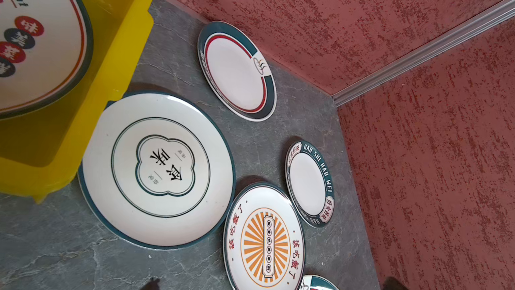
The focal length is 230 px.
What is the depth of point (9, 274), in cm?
17.1
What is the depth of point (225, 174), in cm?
32.8
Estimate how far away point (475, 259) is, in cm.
57.2
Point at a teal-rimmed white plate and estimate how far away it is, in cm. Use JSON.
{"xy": [157, 176], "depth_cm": 26.5}
